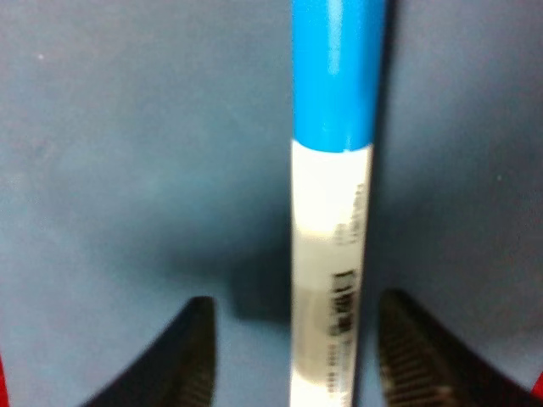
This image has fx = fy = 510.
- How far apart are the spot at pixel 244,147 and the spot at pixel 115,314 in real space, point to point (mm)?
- ~64 millimeters
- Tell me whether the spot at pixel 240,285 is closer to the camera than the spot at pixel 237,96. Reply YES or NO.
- NO.
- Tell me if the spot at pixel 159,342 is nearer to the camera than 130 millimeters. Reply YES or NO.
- YES.
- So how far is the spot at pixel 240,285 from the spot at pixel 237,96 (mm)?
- approx 52 millimeters
